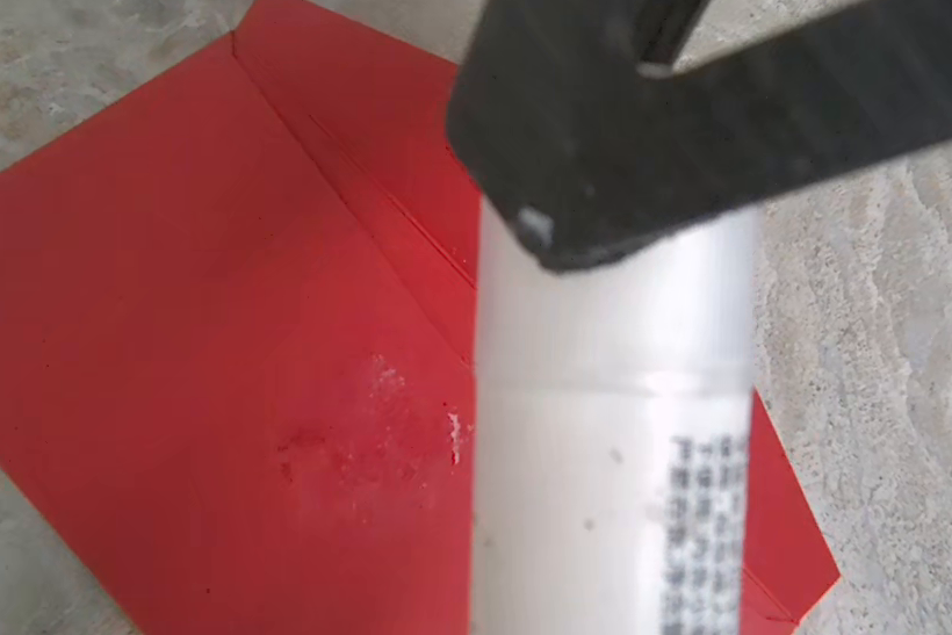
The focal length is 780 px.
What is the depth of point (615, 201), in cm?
5.9
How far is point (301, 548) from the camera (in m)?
0.18
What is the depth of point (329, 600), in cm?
18.1
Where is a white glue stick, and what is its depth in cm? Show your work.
Pixel: (606, 546)
Edge pixels: (471, 587), (740, 597)
Size in the image = sqrt((740 - 471)**2 + (597 - 587)**2) = 269 px
Physical size ~ 2.3 cm
Depth = focal length * physical size / size in the image = 780 * 2.3 / 269 = 6.7 cm
